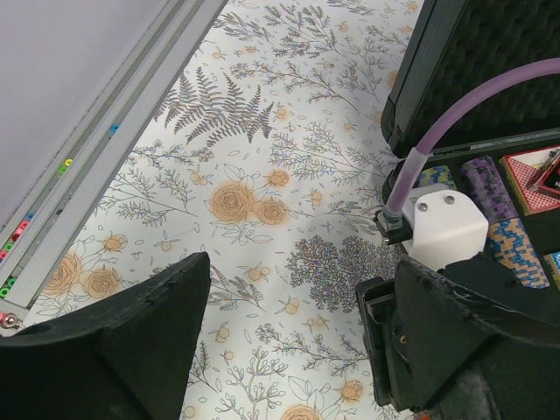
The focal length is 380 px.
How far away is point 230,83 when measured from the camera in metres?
0.442

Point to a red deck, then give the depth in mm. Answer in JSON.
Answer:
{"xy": [532, 179], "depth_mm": 366}

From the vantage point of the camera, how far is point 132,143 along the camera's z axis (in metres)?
0.412

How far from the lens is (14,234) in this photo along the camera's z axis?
406 millimetres

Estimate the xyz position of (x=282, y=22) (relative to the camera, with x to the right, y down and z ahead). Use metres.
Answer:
(0.004, -0.239, 0.481)

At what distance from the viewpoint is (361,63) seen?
471 millimetres

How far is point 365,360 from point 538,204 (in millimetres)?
232

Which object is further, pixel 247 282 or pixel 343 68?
pixel 343 68

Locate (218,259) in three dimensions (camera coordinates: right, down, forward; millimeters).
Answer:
(-59, 48, 370)

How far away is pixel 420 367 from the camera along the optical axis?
0.364 feet

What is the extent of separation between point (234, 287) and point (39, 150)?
0.846 ft

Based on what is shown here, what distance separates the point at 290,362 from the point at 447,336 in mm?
277

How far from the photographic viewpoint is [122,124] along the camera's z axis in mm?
429

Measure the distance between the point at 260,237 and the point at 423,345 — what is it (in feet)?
0.915

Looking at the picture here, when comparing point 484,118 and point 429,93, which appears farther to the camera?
point 484,118

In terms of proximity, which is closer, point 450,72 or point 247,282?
point 450,72

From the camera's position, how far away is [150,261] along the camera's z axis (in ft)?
1.194

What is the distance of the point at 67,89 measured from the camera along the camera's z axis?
0.417 metres
